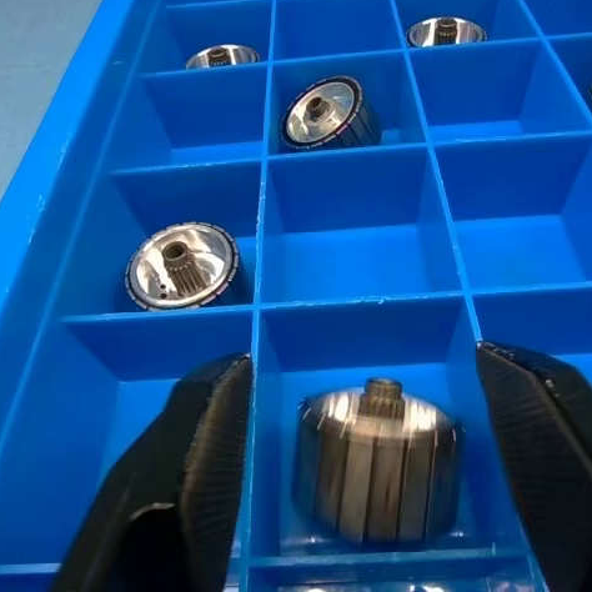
### Does the small shiny metal roller seen at (379,461) measure less than 7.2 cm from side to side? Reply YES or NO.
YES

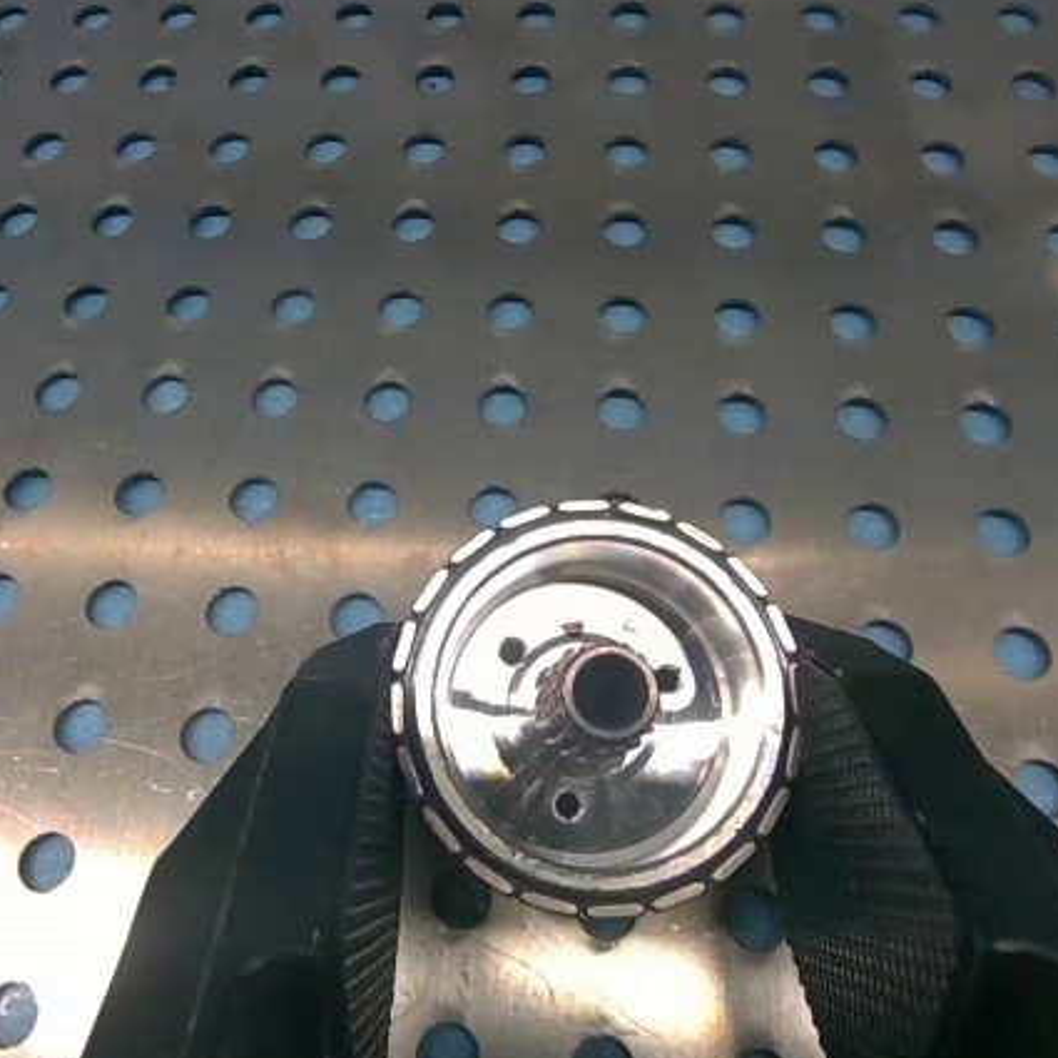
### Does the metal roller seen at (593,700) measure less than 5.6 cm from side to side? Reply YES or NO.
YES

